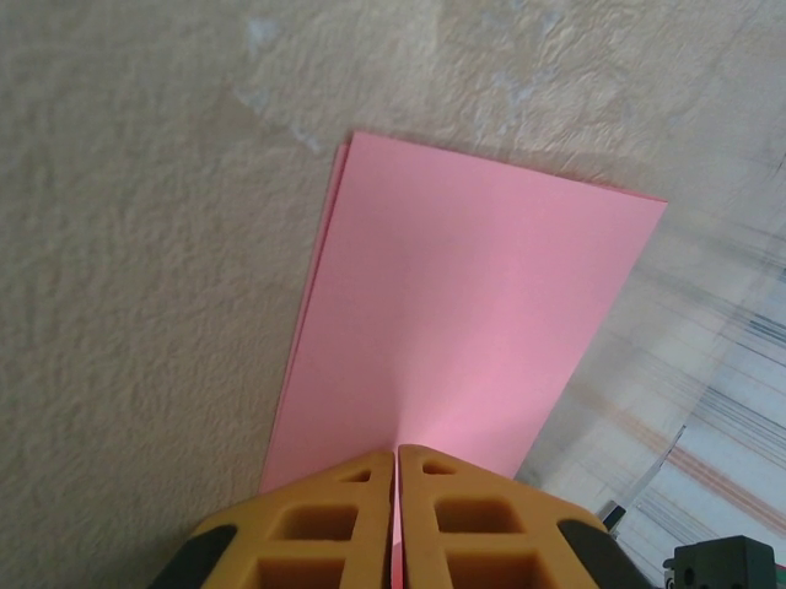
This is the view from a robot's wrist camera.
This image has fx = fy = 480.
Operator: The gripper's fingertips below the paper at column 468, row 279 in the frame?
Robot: yes
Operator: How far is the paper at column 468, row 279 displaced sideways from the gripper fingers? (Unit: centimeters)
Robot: right 1.2 cm
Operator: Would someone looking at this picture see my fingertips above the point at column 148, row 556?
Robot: yes
